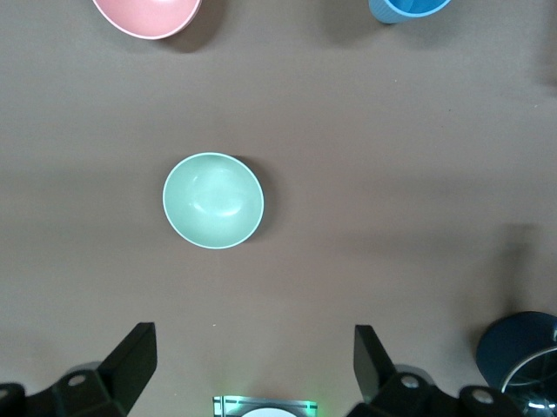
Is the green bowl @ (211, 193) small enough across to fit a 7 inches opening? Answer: yes
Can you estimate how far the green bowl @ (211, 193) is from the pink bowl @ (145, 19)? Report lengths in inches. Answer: ~9.4 inches
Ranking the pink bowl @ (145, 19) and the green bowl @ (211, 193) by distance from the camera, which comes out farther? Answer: the green bowl
